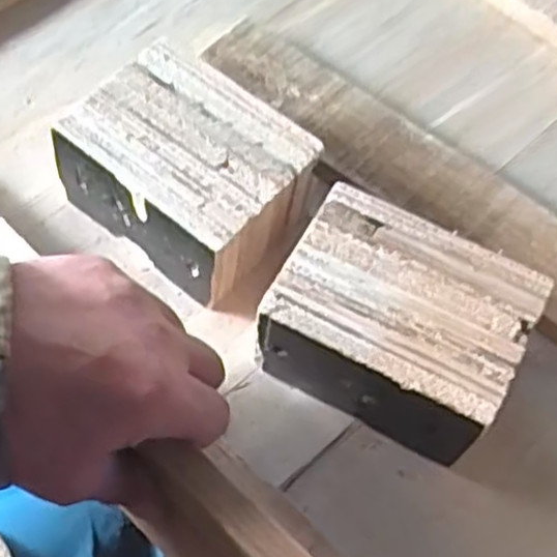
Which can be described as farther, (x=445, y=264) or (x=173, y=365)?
(x=445, y=264)

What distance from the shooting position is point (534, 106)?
582mm

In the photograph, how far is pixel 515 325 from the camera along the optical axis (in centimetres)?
40.3

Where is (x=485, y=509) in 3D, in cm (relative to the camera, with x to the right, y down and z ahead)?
(10.6, 11.9, 41.6)

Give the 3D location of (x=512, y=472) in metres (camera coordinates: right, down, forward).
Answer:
(0.122, 0.102, 0.428)

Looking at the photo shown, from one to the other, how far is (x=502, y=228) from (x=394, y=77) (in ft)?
0.474

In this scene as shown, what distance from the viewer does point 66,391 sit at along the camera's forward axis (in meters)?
0.291

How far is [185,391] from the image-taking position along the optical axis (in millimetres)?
317

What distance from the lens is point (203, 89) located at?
1.524ft

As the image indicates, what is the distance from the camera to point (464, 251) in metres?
0.425

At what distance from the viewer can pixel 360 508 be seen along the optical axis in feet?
1.313

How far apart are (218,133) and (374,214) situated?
0.312 ft

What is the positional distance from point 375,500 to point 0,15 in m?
0.426

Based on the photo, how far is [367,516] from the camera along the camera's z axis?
0.398 meters

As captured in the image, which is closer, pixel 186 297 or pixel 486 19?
pixel 186 297

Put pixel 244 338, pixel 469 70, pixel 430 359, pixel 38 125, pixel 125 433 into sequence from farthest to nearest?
pixel 469 70
pixel 38 125
pixel 244 338
pixel 430 359
pixel 125 433

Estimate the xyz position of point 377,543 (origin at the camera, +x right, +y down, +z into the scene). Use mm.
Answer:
(49, 131, 391)

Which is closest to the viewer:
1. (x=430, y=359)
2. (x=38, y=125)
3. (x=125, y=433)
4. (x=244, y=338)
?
(x=125, y=433)

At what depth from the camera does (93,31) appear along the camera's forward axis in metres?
0.580

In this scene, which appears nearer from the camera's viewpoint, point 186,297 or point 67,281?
point 67,281

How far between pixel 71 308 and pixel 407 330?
0.163 metres

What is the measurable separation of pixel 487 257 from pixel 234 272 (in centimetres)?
13.1

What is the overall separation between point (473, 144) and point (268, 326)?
22.4 centimetres
